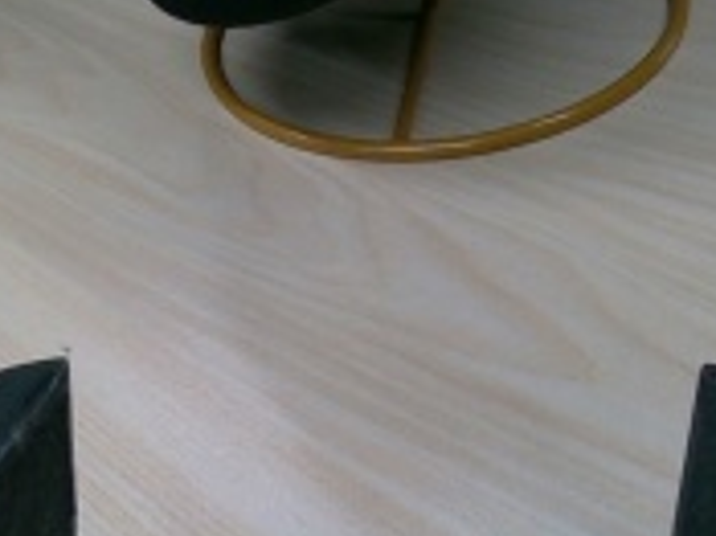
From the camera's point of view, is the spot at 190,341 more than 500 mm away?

no

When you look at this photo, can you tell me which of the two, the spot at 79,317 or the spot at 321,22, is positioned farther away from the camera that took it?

the spot at 321,22

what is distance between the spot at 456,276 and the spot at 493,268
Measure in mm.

9 mm

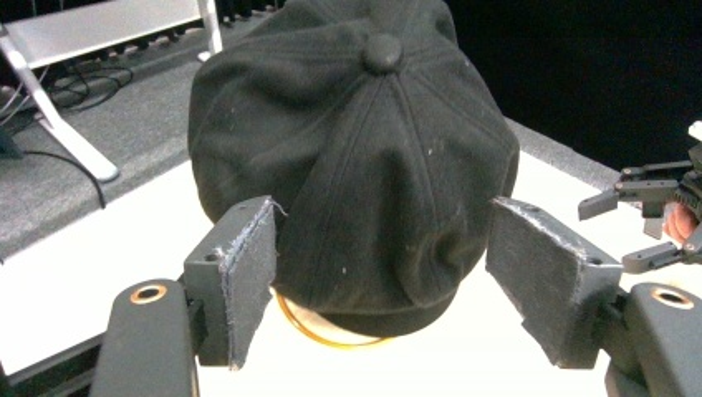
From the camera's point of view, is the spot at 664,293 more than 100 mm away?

no

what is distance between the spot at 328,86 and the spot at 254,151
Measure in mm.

53 mm

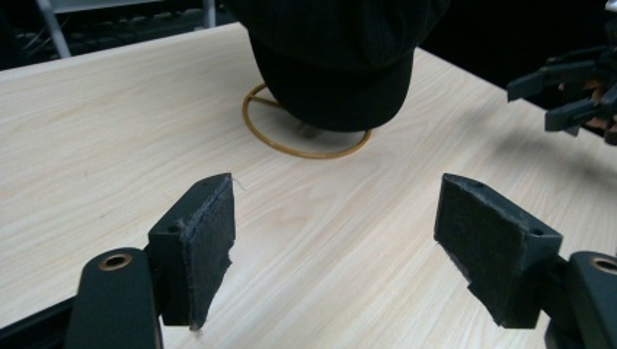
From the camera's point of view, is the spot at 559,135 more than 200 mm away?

yes

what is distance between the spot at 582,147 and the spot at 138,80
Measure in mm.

618 mm

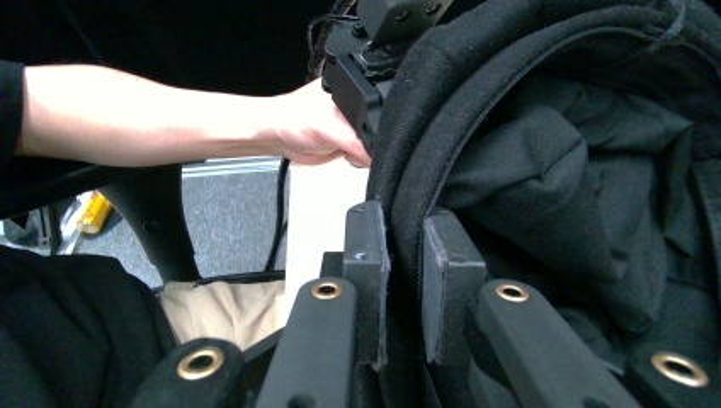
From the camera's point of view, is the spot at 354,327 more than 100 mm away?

no

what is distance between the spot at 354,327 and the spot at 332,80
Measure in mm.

174 mm

